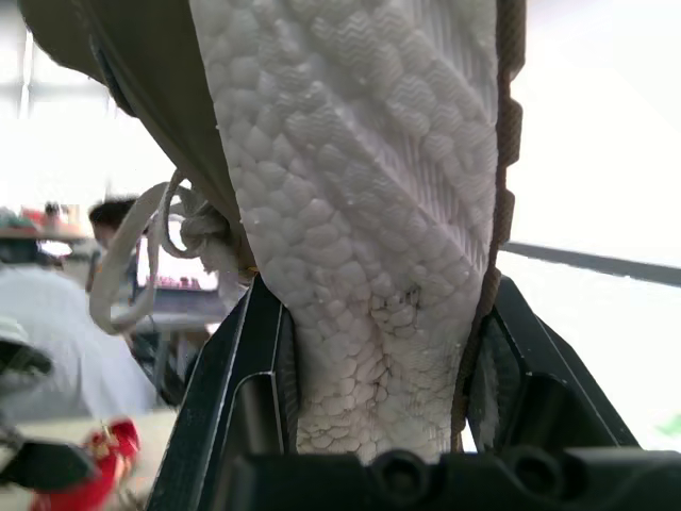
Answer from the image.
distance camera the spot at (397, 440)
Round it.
~9 centimeters

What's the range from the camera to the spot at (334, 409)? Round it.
~8 centimeters

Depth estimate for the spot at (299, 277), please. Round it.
~7 centimeters

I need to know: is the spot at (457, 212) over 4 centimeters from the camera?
yep

